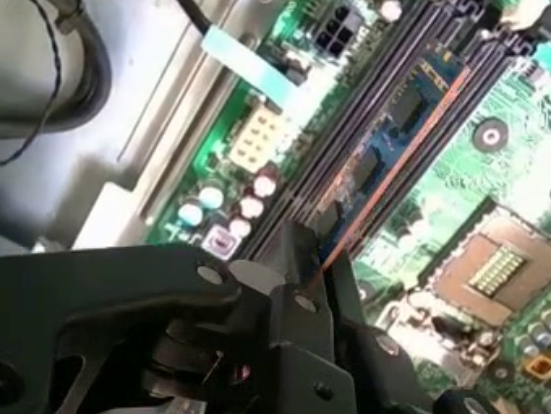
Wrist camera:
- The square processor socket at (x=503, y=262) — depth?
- 24.0 cm
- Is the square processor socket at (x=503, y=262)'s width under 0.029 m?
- no
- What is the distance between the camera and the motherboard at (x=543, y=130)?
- 21.3 cm
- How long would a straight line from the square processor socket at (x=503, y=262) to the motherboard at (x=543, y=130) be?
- 5.1 cm
